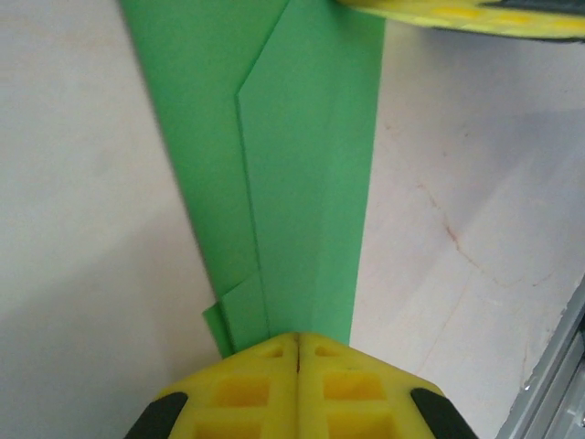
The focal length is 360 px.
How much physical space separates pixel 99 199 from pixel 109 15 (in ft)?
0.106

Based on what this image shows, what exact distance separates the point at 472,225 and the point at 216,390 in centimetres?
11.6

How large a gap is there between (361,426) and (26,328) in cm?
5.9

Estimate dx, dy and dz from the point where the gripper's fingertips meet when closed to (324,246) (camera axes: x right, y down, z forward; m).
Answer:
(0.007, -0.027, 0.004)

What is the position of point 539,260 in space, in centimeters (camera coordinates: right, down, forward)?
(12.7, 2.1, 18.3)

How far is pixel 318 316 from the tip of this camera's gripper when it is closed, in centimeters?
1.1

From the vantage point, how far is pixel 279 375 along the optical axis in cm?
7.0

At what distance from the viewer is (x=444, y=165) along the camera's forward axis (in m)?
0.125

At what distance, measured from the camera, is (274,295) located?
3.52 inches

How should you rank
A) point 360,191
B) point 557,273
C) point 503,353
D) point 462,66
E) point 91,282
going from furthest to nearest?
point 557,273
point 503,353
point 462,66
point 360,191
point 91,282

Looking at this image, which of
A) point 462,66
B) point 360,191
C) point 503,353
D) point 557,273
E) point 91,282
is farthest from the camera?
point 557,273

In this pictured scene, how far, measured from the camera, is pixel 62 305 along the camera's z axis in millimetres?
63

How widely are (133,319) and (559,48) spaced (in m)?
0.209

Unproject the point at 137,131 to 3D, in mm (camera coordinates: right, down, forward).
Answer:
(-29, -16, 67)

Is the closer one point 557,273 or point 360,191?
point 360,191

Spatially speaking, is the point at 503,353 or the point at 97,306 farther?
the point at 503,353

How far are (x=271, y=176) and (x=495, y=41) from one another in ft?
0.365

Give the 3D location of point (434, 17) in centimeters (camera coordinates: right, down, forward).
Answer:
(3.2, -4.5, 8.0)

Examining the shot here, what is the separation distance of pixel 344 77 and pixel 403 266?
0.206 ft

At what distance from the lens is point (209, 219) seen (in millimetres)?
77

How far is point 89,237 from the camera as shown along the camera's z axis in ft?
0.212

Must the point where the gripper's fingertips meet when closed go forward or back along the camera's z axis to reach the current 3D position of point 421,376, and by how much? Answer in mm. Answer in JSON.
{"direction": "forward", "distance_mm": 39}

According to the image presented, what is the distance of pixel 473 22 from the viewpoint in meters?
0.079

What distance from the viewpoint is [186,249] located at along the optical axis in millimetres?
75

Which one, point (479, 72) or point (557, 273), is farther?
point (557, 273)

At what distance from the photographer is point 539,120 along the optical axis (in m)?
0.164

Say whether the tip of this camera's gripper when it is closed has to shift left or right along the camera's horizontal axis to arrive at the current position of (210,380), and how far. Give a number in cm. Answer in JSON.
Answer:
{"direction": "left", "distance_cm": 1.7}
